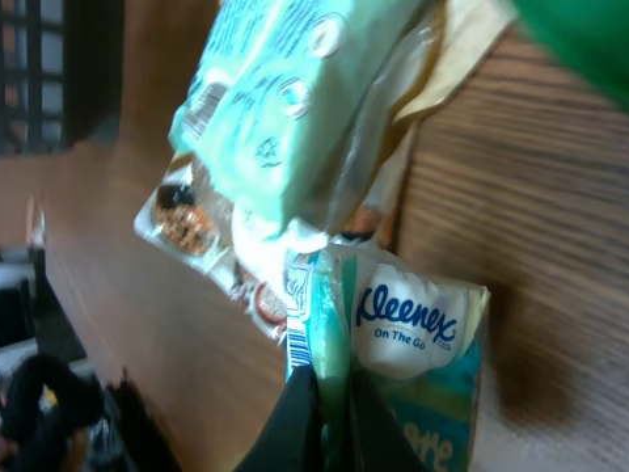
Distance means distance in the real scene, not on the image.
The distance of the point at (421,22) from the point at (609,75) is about 55 mm.
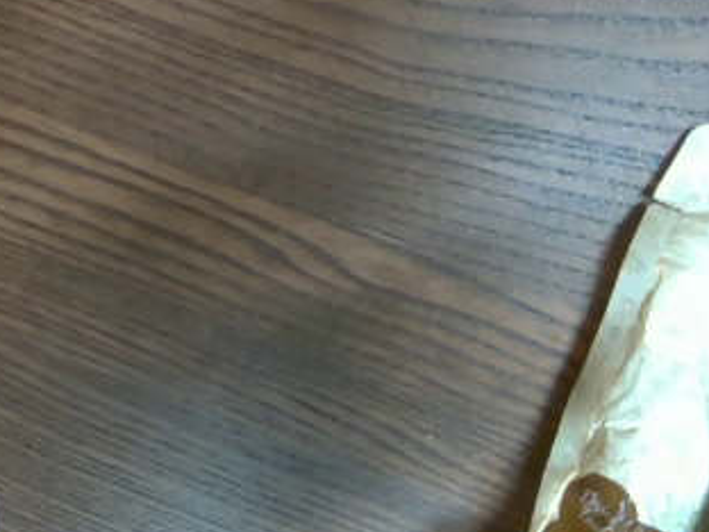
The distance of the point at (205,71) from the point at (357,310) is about 85 mm.
